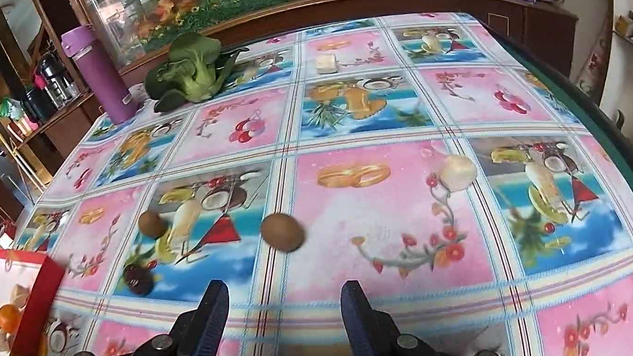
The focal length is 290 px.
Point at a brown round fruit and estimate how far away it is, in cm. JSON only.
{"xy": [281, 230], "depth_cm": 16.9}
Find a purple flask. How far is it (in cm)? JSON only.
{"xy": [82, 46], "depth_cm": 34.7}
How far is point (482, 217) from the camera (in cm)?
15.2
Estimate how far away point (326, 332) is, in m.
0.139
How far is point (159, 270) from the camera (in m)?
0.200
